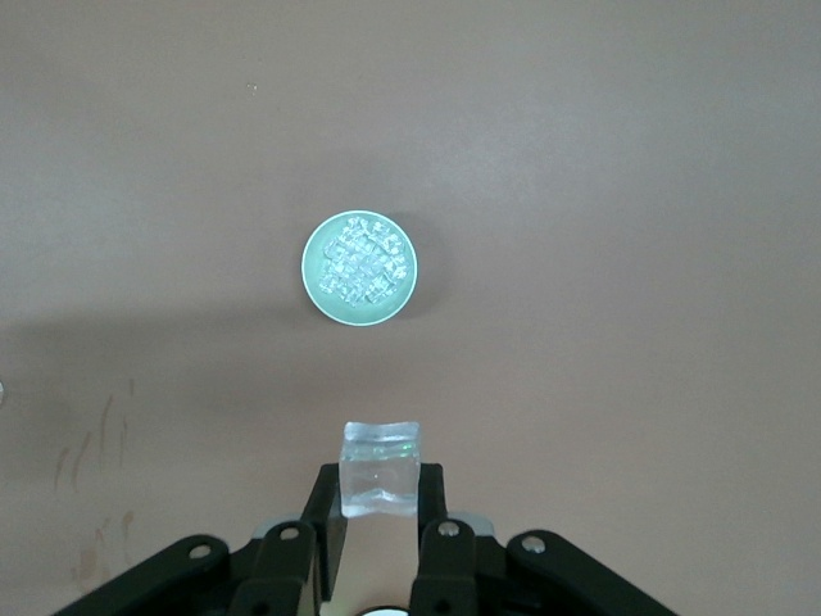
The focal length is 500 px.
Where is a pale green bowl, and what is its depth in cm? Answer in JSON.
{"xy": [368, 313], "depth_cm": 60.4}
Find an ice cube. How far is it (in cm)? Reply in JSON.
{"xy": [380, 458], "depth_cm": 15.0}
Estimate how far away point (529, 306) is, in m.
0.632
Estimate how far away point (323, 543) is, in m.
0.124
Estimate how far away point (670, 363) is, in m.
0.645
